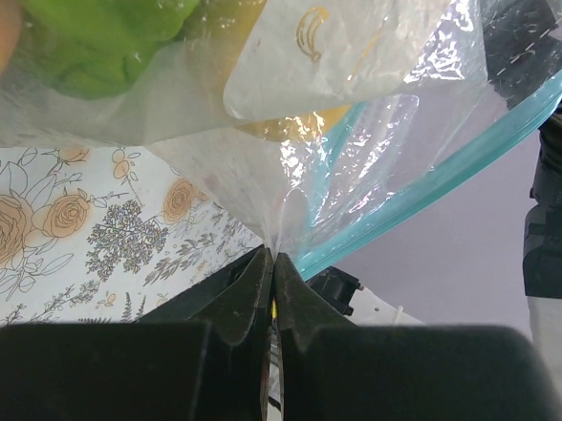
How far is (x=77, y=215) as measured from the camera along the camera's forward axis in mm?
213

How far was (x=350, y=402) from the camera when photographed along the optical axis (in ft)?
0.095

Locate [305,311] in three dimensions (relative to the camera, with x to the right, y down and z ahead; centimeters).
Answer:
(0.5, 2.3, 8.5)

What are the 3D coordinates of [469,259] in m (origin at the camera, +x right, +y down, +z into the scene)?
(0.372, 0.096, 0.738)

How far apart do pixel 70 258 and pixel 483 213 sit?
71.0 centimetres

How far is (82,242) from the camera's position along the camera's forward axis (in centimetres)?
22.4

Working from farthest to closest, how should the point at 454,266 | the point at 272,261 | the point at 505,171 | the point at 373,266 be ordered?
the point at 373,266, the point at 454,266, the point at 505,171, the point at 272,261

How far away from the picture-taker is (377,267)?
0.812 m

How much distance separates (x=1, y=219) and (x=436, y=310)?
790 mm

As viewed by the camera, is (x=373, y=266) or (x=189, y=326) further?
(x=373, y=266)

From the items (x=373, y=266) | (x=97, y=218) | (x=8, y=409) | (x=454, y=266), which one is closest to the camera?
(x=8, y=409)

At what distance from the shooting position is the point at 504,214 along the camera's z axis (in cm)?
69.9

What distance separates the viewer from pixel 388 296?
815mm

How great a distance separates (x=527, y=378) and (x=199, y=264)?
37.2cm

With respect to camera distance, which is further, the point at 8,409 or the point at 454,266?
the point at 454,266

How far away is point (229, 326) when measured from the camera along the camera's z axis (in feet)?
0.244

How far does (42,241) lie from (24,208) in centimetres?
2.5

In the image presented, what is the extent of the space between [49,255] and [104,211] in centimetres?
4.1

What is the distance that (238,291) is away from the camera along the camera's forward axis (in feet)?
0.321

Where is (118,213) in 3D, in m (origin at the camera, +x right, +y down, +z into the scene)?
(-0.106, 0.002, 0.244)

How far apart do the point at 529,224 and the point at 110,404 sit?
37.1 centimetres

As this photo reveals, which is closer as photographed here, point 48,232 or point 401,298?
point 48,232

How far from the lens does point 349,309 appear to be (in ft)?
1.661
